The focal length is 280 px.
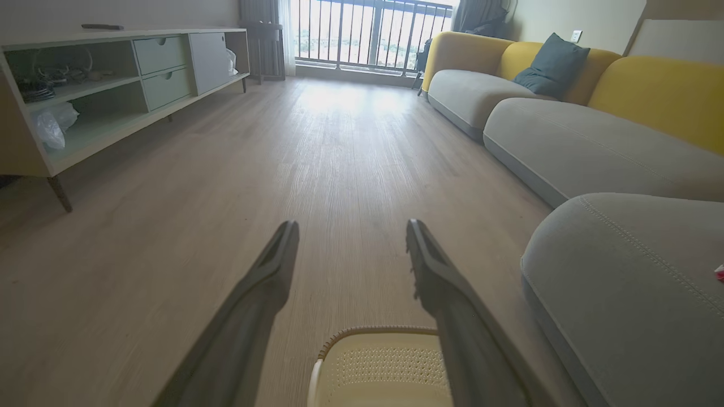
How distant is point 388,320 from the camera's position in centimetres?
63.1

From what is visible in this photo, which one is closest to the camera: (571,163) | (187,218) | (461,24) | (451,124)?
(187,218)

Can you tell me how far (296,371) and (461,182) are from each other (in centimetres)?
102.1

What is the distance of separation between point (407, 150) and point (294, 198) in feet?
2.528

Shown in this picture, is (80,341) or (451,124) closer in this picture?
(80,341)

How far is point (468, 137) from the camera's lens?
1.839m

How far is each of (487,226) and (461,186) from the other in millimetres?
279

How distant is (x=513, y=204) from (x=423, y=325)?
0.762m

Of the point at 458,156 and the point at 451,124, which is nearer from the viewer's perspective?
the point at 458,156

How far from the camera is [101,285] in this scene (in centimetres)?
63.2

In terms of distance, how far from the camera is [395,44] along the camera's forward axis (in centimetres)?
312.3

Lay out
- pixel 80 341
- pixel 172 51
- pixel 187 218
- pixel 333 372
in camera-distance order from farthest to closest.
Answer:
pixel 172 51
pixel 187 218
pixel 80 341
pixel 333 372

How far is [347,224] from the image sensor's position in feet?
3.021

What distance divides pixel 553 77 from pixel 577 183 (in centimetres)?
92.5

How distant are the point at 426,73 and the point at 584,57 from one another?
133.1 cm

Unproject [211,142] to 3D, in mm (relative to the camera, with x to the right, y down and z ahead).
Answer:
(-727, -260, 1353)

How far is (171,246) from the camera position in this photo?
757mm

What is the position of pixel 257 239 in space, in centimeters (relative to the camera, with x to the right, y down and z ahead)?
(-30.0, 13.2, 81.3)

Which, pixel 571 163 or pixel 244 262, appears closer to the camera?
pixel 244 262

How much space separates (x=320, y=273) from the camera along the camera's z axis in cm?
73.2

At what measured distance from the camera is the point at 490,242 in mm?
922

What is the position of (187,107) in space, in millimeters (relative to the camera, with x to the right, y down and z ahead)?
(-1107, -566, 1760)

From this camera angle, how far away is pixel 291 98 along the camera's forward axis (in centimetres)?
222.1
